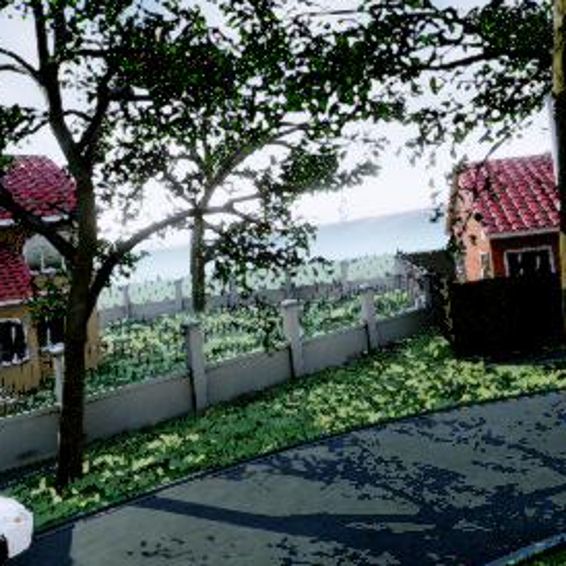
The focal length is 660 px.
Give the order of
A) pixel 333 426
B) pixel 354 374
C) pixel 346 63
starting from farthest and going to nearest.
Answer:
pixel 354 374
pixel 333 426
pixel 346 63

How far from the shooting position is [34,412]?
17.4m

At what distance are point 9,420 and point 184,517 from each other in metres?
6.38

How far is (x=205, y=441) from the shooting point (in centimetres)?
1666

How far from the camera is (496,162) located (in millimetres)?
30690

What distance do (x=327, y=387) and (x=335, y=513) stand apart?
859 cm

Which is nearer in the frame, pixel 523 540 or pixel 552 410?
pixel 523 540

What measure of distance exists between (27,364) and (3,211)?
5954 mm

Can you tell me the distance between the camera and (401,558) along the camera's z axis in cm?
1002

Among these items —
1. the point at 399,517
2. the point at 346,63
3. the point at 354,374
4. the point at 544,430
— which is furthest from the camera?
the point at 354,374

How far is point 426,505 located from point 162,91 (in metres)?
9.91

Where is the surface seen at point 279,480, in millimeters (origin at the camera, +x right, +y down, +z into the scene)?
(36, 3770, 13833)

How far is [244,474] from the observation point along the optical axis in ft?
47.6

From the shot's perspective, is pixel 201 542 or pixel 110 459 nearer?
pixel 201 542

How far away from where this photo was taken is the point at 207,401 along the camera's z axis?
2026 cm

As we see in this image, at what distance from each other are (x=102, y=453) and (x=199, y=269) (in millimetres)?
26526

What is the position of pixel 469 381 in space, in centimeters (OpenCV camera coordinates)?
(536, 268, 1881)

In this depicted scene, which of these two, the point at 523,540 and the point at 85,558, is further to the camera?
the point at 85,558

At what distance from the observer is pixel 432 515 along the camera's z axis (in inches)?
441

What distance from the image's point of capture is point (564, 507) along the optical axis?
10.7 metres

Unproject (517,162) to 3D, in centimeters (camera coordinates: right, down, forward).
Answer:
(1129, -582, 3013)

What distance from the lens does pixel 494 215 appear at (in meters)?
26.6

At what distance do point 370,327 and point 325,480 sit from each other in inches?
456
